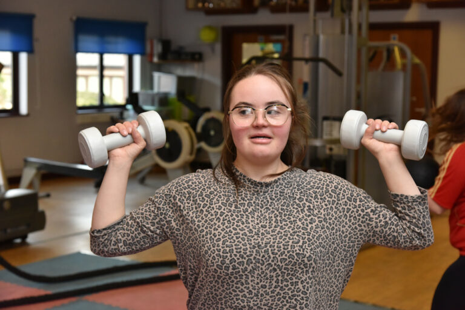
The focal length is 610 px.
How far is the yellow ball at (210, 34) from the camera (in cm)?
907.0
